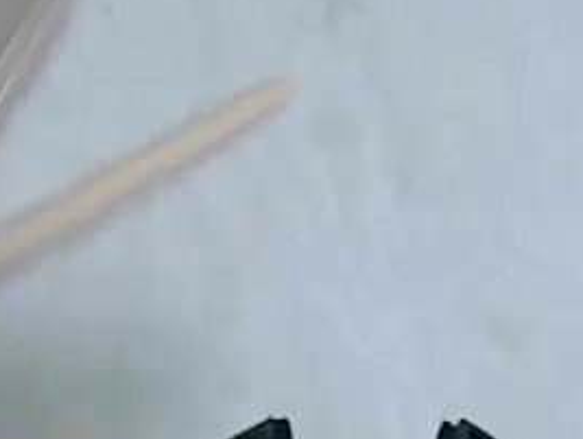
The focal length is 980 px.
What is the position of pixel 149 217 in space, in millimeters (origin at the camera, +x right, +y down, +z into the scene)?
(-28, 0, 200)

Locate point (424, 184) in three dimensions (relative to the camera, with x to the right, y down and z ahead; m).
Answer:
(0.027, -0.007, 0.204)

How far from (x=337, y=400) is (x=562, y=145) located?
7.2 centimetres

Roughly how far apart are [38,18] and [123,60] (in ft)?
0.057

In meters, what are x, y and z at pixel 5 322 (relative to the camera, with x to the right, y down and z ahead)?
(-0.055, 0.020, 0.194)

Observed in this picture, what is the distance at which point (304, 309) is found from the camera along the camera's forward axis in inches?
7.76

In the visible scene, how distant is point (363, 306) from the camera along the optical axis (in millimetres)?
198

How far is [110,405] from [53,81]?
0.065 m

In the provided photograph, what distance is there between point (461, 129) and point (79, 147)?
78mm

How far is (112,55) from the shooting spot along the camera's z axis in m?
0.206

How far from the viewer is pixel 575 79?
21.0 centimetres

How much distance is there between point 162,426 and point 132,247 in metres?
0.036

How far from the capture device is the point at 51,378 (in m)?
0.192

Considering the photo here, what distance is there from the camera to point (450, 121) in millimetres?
207

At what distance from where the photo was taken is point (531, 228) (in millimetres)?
203

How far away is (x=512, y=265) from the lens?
0.201 metres

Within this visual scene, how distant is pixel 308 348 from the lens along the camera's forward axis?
195mm

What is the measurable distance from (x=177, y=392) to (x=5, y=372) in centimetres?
3.3
